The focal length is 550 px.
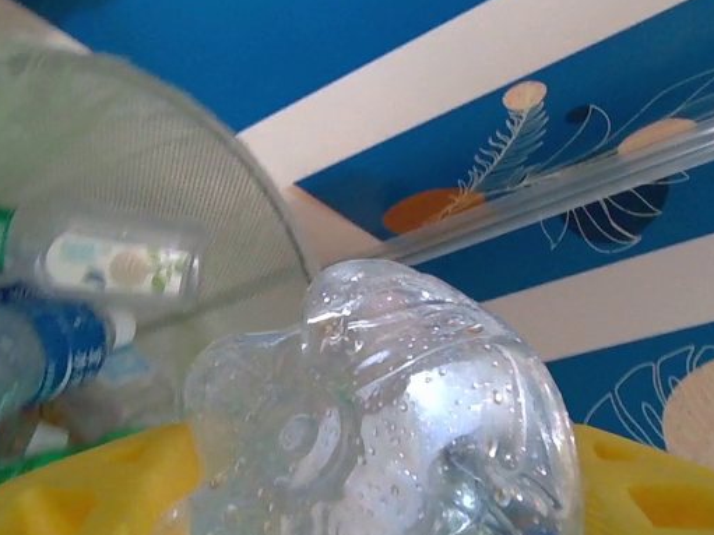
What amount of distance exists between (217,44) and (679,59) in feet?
1.64

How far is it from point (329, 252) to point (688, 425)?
0.57 m

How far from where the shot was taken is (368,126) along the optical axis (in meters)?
0.64

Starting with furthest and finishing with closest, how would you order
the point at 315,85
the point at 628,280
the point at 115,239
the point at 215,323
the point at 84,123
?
the point at 628,280
the point at 315,85
the point at 215,323
the point at 115,239
the point at 84,123

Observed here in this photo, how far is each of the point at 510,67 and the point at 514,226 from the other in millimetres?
324

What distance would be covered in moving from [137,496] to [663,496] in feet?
0.22

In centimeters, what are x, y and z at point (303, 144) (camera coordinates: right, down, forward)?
(-6.3, -14.7, 65.3)

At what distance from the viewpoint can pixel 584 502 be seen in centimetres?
7.6

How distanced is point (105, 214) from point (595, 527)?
0.34 metres

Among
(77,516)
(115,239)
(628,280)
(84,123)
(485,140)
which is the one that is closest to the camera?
(77,516)

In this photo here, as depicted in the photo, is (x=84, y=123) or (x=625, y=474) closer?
(x=625, y=474)

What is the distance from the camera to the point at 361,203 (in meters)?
0.80

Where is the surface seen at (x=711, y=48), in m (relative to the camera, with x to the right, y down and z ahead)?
(0.391, -0.241, 0.588)

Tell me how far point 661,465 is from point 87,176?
368 mm

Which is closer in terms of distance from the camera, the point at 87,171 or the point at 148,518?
the point at 148,518

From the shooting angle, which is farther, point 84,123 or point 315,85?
point 315,85

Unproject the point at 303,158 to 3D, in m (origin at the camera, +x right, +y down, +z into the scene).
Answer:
(-0.066, -0.135, 0.680)

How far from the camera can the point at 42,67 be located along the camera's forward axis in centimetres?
24.2

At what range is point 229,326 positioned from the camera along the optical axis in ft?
1.35

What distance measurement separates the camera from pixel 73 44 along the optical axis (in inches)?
18.70

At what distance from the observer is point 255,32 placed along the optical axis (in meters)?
0.49

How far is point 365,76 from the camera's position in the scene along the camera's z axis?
0.56 m

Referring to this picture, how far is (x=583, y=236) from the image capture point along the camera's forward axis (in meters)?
0.80
